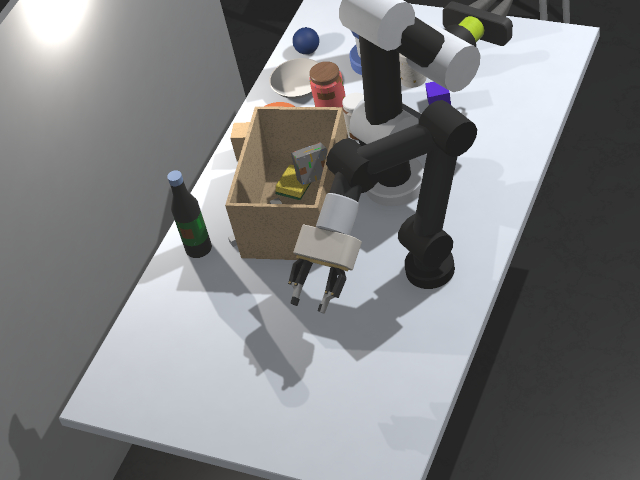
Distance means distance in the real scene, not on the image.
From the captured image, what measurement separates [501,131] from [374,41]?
21.47 inches

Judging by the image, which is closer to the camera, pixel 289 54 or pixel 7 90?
pixel 7 90

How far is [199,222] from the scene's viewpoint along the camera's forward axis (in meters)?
3.134

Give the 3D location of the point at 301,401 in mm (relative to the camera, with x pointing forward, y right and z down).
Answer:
(2897, -37, 321)

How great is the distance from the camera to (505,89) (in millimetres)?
3400

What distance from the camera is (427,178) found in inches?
113.36

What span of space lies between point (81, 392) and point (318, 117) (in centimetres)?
79.4

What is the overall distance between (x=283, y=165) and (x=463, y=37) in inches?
22.40

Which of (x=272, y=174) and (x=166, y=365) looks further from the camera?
(x=272, y=174)

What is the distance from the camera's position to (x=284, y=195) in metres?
3.237

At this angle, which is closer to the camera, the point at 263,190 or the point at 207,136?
the point at 263,190

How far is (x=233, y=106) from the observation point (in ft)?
13.550

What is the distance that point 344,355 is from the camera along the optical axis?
2.956m

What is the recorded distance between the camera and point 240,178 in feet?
10.263

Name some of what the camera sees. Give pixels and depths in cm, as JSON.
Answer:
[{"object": "jar", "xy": [327, 85], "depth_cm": 332.9}, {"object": "sponge", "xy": [290, 185], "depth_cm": 323.3}]

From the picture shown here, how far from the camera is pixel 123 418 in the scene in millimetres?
2940

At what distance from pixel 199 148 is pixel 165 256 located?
812 mm

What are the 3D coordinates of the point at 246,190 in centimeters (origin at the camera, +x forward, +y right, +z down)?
(317.4, -16.0, -10.8)
